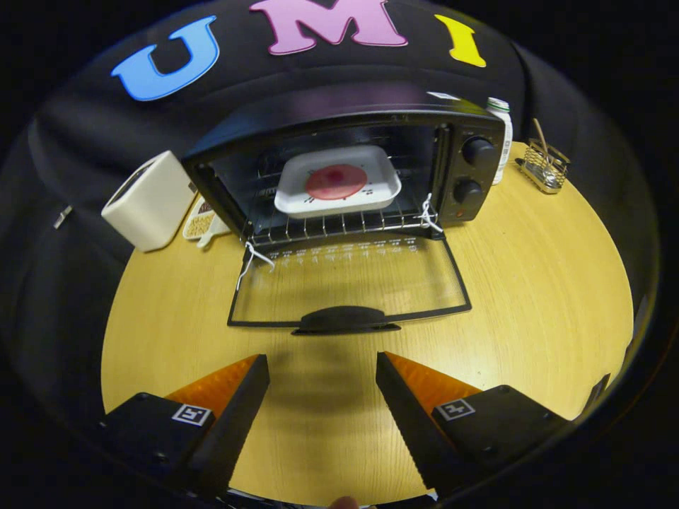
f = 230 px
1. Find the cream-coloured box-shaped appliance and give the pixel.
(x=148, y=201)
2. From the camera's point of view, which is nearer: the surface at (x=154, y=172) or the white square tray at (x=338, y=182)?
I'd say the white square tray at (x=338, y=182).
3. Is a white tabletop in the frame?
No
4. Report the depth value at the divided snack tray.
Approximately 403 millimetres.
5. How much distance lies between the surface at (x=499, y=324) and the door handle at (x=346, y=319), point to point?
About 192 millimetres apart.
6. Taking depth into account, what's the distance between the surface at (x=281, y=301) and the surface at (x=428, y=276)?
195 millimetres or so.
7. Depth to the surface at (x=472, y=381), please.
Its depth is about 189 millimetres.
